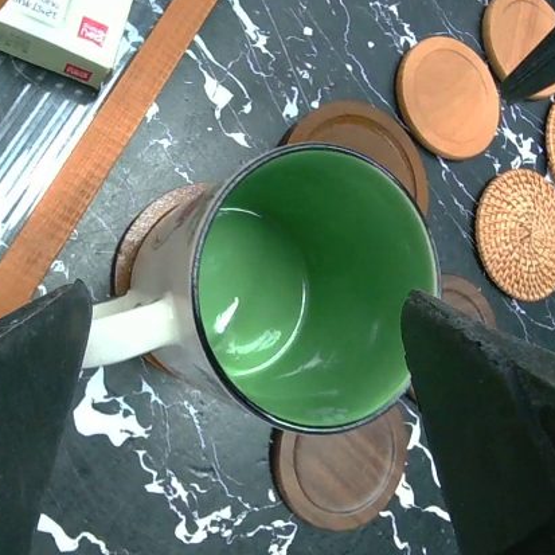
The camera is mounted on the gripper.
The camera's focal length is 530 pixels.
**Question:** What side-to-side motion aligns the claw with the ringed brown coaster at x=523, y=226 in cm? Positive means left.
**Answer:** -20.2

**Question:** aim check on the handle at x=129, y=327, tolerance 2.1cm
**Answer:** no

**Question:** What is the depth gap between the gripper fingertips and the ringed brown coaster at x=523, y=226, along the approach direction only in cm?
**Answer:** 17.4

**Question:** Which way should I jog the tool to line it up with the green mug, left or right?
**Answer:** right

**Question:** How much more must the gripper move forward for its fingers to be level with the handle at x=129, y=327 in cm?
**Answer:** 0.6

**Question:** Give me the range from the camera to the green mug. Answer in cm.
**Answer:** 28.1

